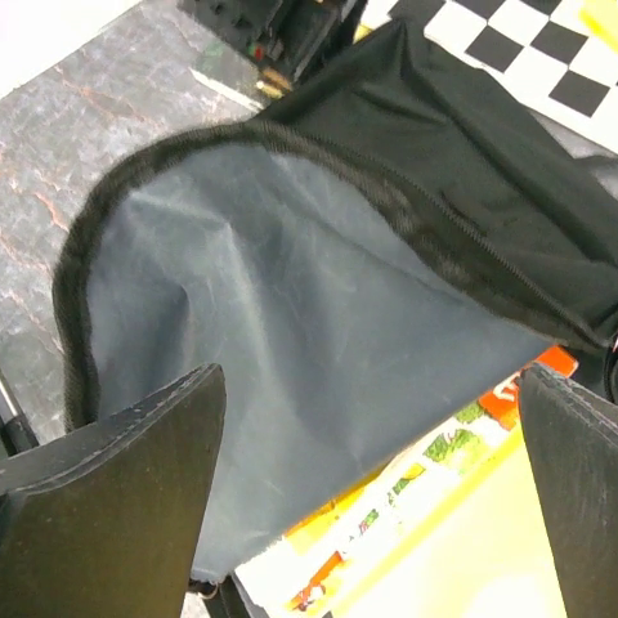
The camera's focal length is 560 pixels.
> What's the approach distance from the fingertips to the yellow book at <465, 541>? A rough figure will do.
1cm
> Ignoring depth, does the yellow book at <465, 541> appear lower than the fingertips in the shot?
Yes
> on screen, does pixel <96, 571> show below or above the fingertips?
Below
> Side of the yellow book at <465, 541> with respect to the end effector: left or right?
Right
